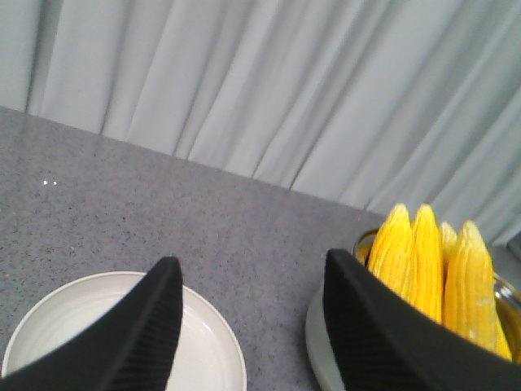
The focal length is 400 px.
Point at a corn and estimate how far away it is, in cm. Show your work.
Location: (427, 300)
Edges: (415, 264), (442, 263)
Apparent size = √((442 - 415)² + (264 - 263)²) = 27 px
Actual size ≈ 2.8 cm
Distance = focal length × actual size / apparent size = 400 × 2.8 / 27 = 41.5 cm
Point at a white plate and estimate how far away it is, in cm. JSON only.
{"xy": [208, 362], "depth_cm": 39.0}
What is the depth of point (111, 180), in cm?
61.0
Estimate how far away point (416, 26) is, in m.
0.666
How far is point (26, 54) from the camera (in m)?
0.626
